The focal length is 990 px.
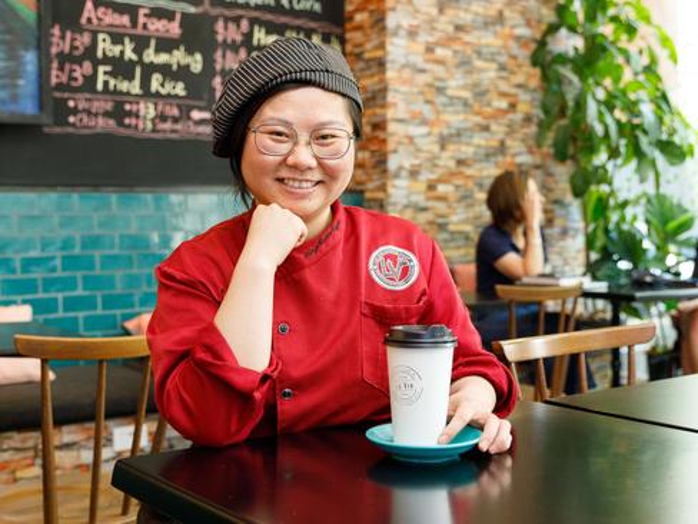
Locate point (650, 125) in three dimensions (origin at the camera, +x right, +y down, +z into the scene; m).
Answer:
(1.91, -0.87, 6.22)

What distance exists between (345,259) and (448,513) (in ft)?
2.03

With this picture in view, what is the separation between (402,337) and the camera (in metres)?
1.20

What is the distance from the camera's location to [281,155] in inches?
58.1

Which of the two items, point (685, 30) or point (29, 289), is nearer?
point (29, 289)

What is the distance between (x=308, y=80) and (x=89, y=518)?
4.68ft

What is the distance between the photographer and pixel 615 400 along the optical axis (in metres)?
1.76

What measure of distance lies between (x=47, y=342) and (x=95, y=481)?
35 cm

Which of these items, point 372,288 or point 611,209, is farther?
point 611,209

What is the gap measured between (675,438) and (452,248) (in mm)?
4635

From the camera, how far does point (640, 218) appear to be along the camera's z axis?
281 inches

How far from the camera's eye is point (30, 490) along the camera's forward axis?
276cm

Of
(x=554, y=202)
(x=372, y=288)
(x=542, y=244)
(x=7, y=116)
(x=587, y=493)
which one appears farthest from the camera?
(x=554, y=202)

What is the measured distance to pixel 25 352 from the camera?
8.02ft

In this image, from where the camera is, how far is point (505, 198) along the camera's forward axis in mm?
5262

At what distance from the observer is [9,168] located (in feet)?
15.8

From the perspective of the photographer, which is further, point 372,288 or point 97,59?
point 97,59

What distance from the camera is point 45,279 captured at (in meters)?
4.84

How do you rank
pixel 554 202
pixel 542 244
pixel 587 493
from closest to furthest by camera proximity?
1. pixel 587 493
2. pixel 542 244
3. pixel 554 202

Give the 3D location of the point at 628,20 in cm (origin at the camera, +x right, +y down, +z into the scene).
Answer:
(181, -156, 635)

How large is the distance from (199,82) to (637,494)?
4.59 metres

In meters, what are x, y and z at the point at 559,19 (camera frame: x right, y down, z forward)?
(1.36, -1.56, 6.34)

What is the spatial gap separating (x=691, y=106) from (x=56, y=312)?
4461mm
